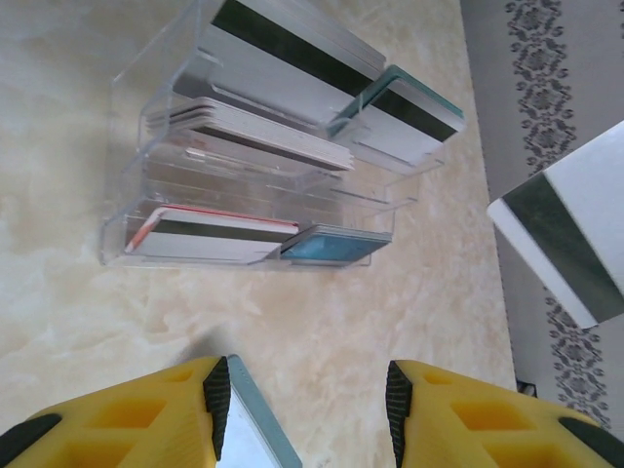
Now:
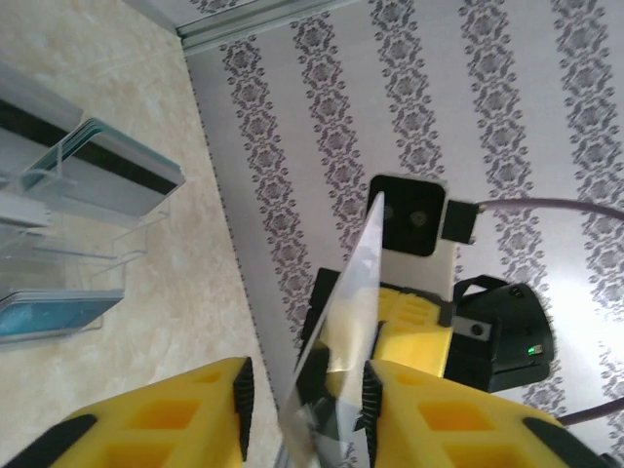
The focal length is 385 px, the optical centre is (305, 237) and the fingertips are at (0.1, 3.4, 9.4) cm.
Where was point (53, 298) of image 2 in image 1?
[341, 234]
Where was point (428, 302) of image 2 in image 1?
out of view
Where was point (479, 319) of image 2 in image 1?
out of view
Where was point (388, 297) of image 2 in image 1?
out of view
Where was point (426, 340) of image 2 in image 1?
out of view
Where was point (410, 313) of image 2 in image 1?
out of view
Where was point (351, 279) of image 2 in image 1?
out of view
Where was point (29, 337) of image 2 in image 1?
[318, 263]
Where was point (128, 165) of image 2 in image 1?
[416, 111]
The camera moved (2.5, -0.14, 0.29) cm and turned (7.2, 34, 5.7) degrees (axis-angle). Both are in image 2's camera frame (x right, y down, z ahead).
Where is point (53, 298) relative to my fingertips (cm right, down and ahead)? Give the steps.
Match in image 1: (341, 234)
Lens distortion: too large to triangulate
Depth ≈ 22.4 cm
Right of the camera ≈ -14.9 cm
Down from the camera ≈ 3.6 cm
From the fingertips = (right, down, depth) − fingertips = (-14.9, 3.6, 22.4) − (0.1, 3.4, 9.4) = (-15.0, 0.2, 13.0) cm
Would closing now pinch that exact spot? no
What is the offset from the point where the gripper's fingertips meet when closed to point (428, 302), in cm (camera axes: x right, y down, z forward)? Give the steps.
Match in image 1: out of view, so can't triangulate
Depth ≈ 18.0 cm
Right of the camera = (x − centre x) × depth / focal length = (428 − 305) × 18.0 / 385 = 5.8 cm
Down from the camera = (y − centre y) × depth / focal length = (302 − 237) × 18.0 / 385 = 3.0 cm
From the fingertips = (right, down, depth) − fingertips = (5.8, 3.0, 18.0) − (0.1, 3.4, 9.4) = (5.7, -0.4, 8.6) cm
Would closing now pinch that exact spot? no
